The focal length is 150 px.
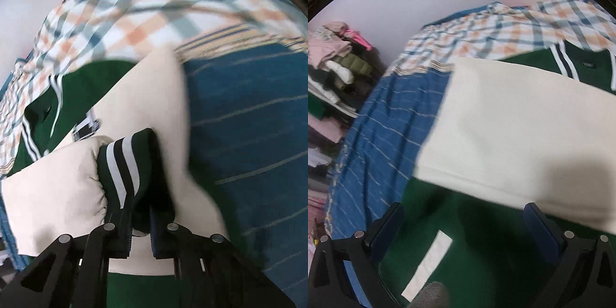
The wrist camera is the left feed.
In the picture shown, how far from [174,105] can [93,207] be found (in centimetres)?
13.0

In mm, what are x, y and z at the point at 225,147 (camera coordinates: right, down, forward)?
(65, -6, 122)

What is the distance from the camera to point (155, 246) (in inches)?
2.60

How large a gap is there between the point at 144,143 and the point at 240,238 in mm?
133

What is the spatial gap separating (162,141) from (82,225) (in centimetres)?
12.8

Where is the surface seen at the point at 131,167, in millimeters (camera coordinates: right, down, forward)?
(-18, 11, 120)

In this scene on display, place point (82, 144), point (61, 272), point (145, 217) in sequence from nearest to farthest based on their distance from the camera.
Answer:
point (61, 272) → point (145, 217) → point (82, 144)

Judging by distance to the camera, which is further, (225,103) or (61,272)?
(225,103)

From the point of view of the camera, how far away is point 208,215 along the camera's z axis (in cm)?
11.6

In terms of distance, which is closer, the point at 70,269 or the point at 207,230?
the point at 70,269

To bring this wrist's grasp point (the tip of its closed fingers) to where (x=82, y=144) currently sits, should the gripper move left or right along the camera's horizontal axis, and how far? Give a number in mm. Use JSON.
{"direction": "left", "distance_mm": 70}

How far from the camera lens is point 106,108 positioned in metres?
0.161

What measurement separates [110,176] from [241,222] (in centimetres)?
13.5

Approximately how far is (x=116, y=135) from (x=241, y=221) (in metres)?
0.156

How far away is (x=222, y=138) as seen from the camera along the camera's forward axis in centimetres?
12.3

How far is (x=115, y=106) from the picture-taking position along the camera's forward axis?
156mm

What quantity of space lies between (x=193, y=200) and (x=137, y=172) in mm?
55

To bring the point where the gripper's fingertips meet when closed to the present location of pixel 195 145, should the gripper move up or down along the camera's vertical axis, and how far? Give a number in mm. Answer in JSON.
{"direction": "up", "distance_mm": 50}

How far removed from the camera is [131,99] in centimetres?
14.8

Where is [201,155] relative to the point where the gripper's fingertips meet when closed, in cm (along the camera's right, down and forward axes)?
(5.2, -4.1, 0.1)

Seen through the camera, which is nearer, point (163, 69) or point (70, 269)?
point (70, 269)

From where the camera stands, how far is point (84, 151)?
145 millimetres

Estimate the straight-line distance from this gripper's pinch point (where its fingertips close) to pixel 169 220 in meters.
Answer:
0.043

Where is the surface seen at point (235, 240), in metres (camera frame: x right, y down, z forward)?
(0.083, 0.083, 0.110)

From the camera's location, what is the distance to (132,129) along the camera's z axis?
144mm

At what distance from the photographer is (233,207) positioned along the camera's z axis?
0.378 ft

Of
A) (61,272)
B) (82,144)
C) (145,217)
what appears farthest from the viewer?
(82,144)
